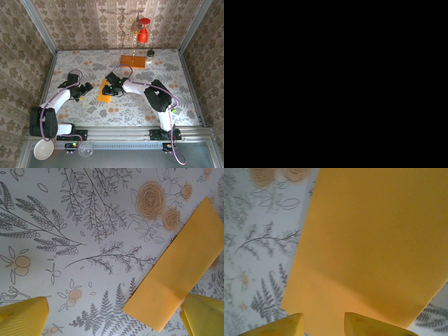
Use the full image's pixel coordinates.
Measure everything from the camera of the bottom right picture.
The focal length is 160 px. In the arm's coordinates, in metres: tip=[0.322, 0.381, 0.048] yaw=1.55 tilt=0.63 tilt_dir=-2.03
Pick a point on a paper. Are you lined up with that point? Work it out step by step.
Paper: pixel (372, 238)
Spot straight below the gripper: (346, 301)
Error right in the image: about 0.018 m
Error up in the image: about 0.048 m
Image right, in the arm's axes = (cos(yaw), sin(yaw)) = (cos(1.55), sin(1.55)) = (0.021, 1.000)
Image up, in the arm's axes = (-sin(yaw), cos(yaw)) = (-1.000, 0.021)
Move = error right * image right + error up * image up = 0.018 * (0.021, 1.000) + 0.048 * (-1.000, 0.021) = (-0.048, 0.019) m
New position = tip + move = (0.322, 0.381) + (-0.048, 0.019) = (0.274, 0.400) m
Length of the move = sqrt((-0.048)^2 + 0.019^2) = 0.052 m
Lined up (within 0.02 m)? 0.052 >= 0.02, so no
